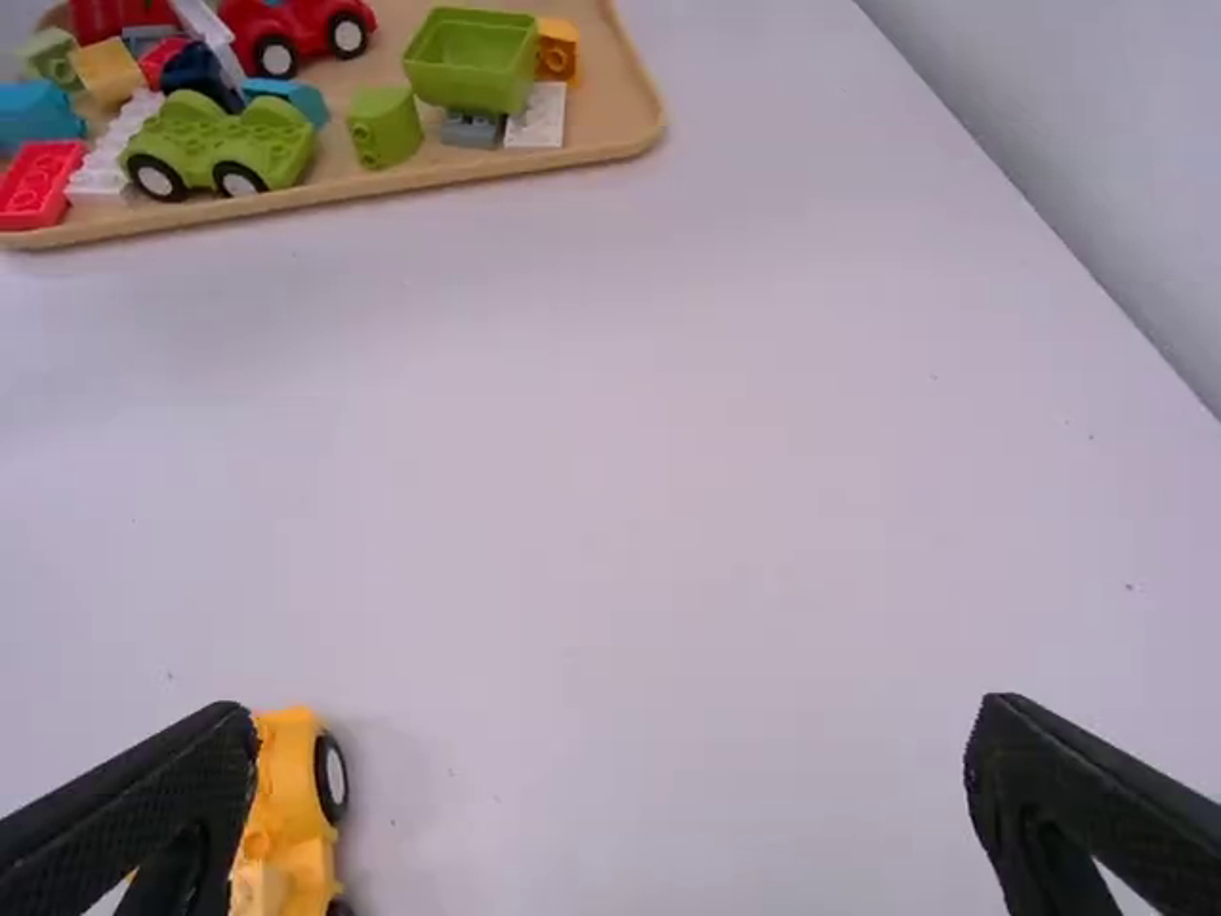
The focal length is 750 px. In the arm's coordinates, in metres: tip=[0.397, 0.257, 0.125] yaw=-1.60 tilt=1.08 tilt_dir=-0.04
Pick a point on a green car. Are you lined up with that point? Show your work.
Green car: at (220, 144)
Where the gripper would land, going straight down: (616, 892)
Gap right in the image ≈ -0.208 m
Gap up in the image ≈ 0.343 m
Image right, in the arm's axes = (cos(yaw), sin(yaw)) = (cos(-1.60), sin(-1.60)) = (-0.029, -1.000)
Image up, in the arm's axes = (-sin(yaw), cos(yaw)) = (1.000, -0.029)
Move = gap right × image right + gap up × image up = -0.208 × (-0.029, -1.000) + 0.343 × (1.000, -0.029) = (0.349, 0.198) m
Target = tip + move = (0.397, 0.257) + (0.349, 0.198) = (0.746, 0.455) m
Distance to move = √(0.349² + 0.198²) = 0.401 m
Lined up (within 0.02 m)? 0.401 ≥ 0.02, so no
